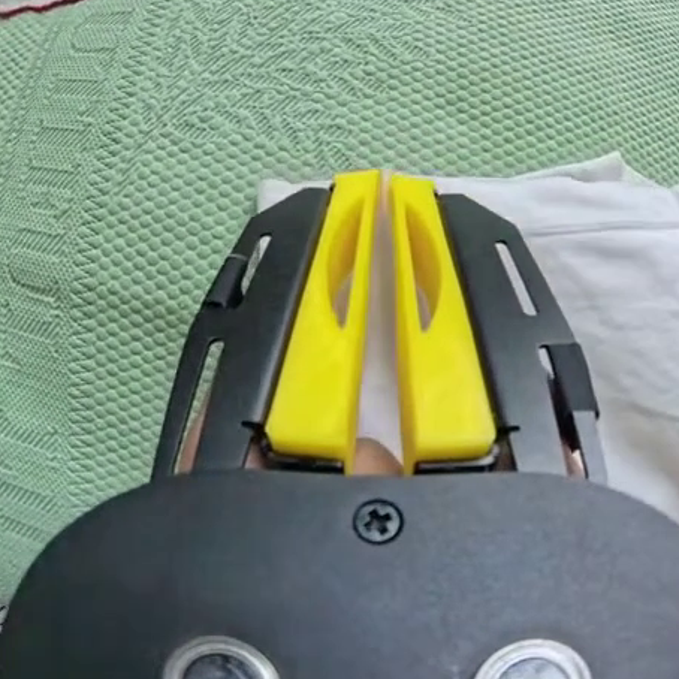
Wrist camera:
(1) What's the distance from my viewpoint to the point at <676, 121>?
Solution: 8.6 inches.
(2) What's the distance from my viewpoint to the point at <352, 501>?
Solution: 2.4 inches.
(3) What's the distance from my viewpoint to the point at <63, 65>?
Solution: 8.5 inches.
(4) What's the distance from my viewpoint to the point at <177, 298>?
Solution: 8.9 inches.
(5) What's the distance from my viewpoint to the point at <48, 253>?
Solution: 8.9 inches.
